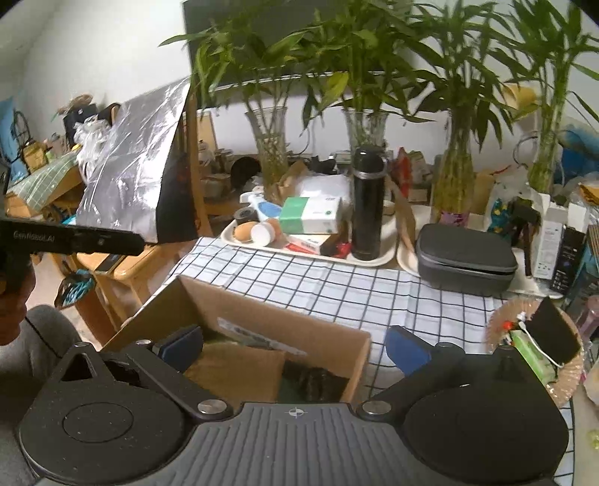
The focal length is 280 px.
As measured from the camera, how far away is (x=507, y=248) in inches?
17.48

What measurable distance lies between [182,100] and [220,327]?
749mm

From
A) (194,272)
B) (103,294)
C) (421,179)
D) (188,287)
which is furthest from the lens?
(103,294)

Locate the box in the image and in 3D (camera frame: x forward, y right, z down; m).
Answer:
[232, 310], at (0.332, -0.077, 0.061)

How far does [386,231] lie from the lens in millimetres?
667

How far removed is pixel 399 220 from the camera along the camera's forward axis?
58.0 centimetres

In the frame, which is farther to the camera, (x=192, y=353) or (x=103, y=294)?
(x=103, y=294)

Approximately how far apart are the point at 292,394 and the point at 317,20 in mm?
696

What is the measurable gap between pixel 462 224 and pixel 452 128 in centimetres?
23.3

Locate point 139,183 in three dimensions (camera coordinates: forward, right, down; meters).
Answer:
(0.758, -0.490, -0.239)

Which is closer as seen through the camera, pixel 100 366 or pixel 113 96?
pixel 100 366

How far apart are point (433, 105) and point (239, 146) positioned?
1.088 metres

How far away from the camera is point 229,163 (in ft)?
4.059

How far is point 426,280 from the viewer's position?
1.629 feet

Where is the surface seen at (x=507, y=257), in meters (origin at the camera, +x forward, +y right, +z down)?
(0.422, 0.398, -0.006)

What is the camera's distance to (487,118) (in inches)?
19.95

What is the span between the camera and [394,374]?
0.377m

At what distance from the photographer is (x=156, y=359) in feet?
0.253
